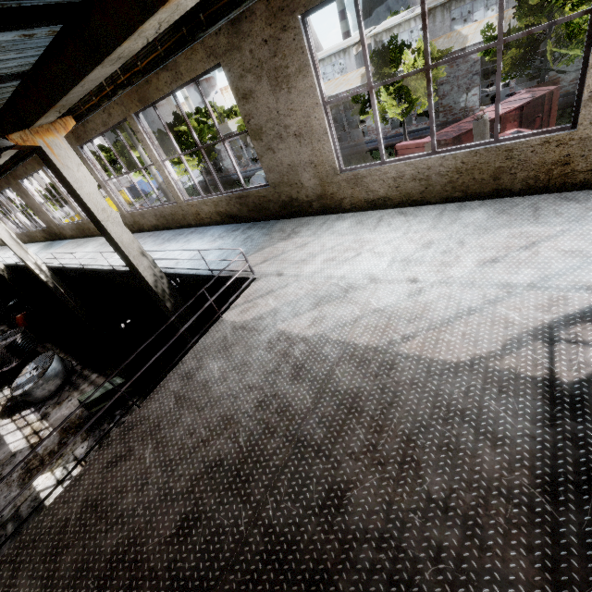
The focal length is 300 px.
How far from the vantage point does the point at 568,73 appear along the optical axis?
1800cm

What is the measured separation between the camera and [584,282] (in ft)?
10.8

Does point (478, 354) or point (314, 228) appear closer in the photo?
point (478, 354)

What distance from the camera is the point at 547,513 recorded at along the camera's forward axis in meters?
2.01

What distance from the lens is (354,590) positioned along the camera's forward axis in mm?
2043

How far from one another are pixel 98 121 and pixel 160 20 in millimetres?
8018

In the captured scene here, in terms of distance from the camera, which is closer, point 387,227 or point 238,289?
point 387,227

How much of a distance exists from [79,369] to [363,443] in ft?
50.4

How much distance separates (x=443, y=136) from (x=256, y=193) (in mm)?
9882

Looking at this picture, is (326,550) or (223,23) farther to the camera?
(223,23)

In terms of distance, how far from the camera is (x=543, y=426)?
240 cm

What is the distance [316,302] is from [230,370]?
5.39ft

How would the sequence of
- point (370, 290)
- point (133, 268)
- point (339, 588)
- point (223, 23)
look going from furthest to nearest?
point (133, 268), point (223, 23), point (370, 290), point (339, 588)

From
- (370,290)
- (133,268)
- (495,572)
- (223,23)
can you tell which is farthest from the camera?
(133,268)

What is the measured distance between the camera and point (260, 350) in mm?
4277

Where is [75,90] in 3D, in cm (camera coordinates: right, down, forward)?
(-320, -298, 429)

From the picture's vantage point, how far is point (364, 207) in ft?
21.6

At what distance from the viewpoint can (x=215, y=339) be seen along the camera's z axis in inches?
191

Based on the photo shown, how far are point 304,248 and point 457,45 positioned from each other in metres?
23.8

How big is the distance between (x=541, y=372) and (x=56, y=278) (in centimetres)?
1780

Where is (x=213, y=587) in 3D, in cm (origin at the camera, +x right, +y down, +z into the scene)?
(-65, 229, 233)

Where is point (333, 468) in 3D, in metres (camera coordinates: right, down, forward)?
(0.34, 1.57, 2.70)

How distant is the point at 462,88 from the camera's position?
20859 mm
